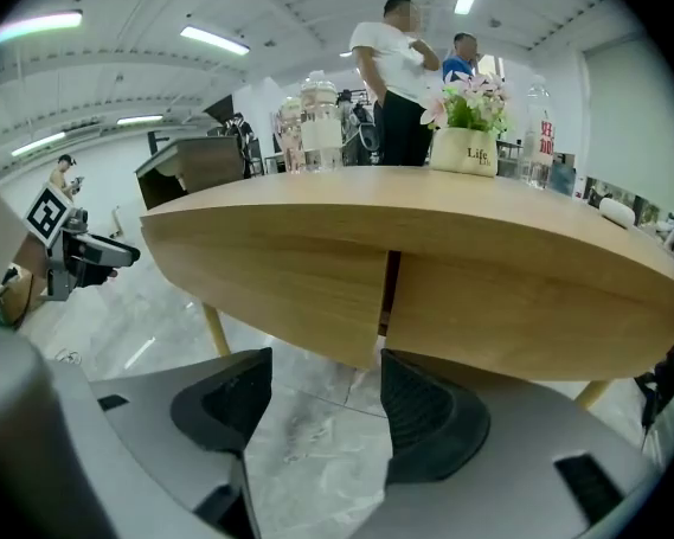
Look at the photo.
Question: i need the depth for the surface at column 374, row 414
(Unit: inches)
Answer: 13.4

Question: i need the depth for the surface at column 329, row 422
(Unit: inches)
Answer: 13.0

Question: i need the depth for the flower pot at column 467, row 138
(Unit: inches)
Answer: 8.4

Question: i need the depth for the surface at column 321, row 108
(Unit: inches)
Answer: 9.9

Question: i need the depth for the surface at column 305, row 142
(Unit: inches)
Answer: 11.8

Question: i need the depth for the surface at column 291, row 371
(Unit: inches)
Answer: 17.2

